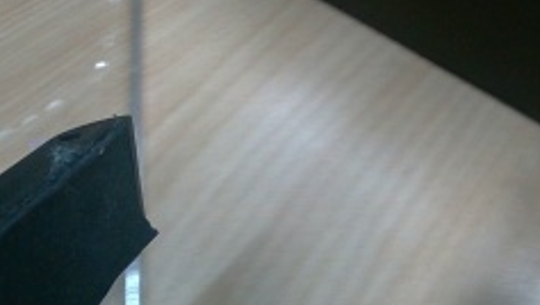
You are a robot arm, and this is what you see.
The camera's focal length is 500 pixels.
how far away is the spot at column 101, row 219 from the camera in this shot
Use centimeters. Roughly 7.6cm
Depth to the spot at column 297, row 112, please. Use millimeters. Roughly 144mm
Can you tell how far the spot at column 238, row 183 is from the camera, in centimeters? Roughly 13.3cm
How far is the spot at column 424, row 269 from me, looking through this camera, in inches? Roughly 4.6in
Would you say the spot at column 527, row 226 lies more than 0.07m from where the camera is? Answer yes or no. Yes
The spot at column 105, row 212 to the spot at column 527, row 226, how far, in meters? Roughly 0.101m
